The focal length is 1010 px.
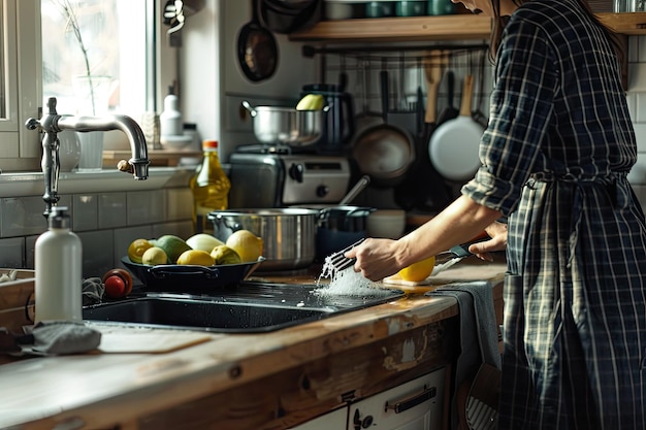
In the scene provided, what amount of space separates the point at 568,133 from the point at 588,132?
4cm

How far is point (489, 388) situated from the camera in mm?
2135

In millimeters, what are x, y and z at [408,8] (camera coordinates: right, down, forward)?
(269, -653, 3199)

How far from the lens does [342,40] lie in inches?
136

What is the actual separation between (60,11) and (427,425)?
1.36m

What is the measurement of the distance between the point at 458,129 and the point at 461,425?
138cm

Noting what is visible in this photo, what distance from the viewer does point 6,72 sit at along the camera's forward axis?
2332mm

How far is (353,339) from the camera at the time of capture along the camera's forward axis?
177cm

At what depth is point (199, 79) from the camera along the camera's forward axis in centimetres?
304

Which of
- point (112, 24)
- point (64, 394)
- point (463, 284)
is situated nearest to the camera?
point (64, 394)

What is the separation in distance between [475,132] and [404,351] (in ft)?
4.73

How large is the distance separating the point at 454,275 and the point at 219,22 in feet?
3.57

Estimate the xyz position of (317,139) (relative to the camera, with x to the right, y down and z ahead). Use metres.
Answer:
(-0.02, -0.23, 3.04)

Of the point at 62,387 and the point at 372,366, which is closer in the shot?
the point at 62,387

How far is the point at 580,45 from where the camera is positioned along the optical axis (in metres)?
1.85

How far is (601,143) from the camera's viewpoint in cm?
186

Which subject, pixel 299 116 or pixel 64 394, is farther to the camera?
pixel 299 116

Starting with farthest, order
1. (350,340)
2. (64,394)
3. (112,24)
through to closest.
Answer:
(112,24)
(350,340)
(64,394)

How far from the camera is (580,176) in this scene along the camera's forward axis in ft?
6.15

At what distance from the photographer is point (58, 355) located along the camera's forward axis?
61.0 inches

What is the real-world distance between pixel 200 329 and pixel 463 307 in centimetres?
70

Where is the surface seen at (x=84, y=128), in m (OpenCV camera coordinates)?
(-0.50, -0.18, 2.10)
